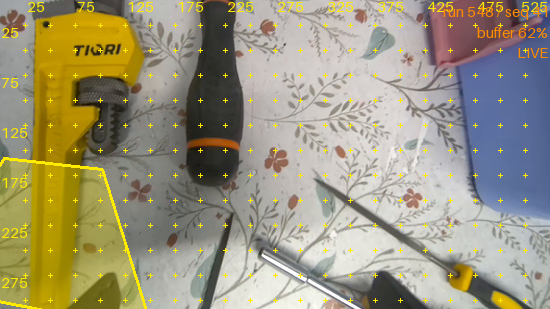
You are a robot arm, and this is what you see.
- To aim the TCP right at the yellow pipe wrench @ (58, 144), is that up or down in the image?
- Head up to aim at the yellow pipe wrench @ (58, 144).
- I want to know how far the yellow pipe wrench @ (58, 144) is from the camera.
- Estimated at 15.3cm.
